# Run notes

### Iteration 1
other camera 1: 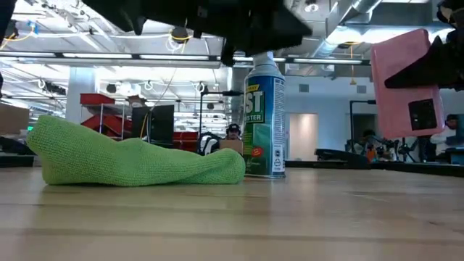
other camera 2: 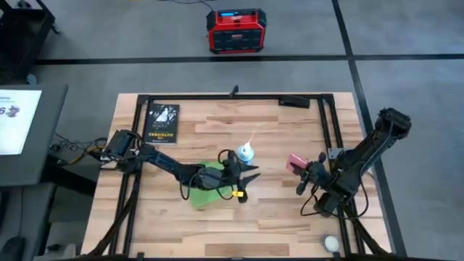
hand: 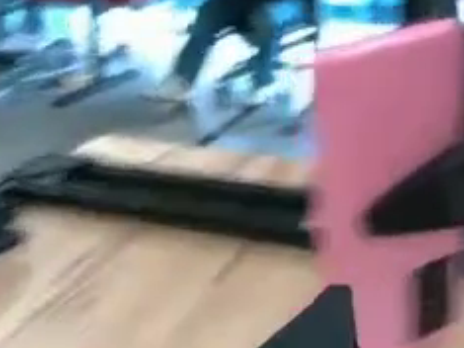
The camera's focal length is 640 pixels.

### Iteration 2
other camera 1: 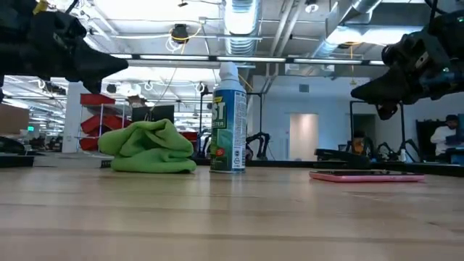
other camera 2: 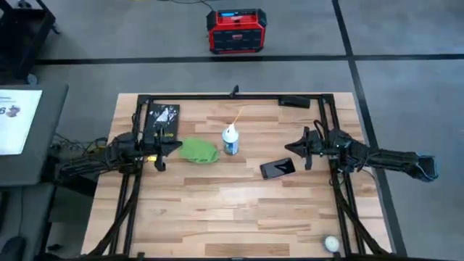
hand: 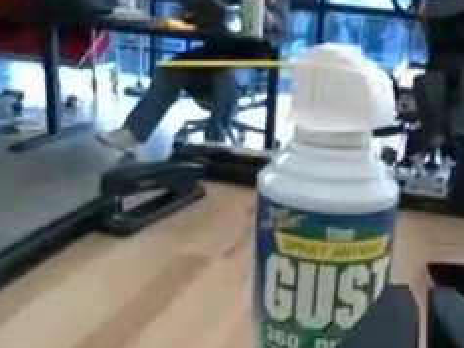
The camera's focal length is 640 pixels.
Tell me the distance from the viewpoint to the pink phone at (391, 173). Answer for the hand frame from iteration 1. ~0.25 metres
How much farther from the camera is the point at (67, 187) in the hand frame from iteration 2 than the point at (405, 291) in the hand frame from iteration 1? 3.06 metres
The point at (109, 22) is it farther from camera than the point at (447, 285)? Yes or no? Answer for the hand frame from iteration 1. yes
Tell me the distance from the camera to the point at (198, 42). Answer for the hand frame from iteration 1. ~3.44 metres
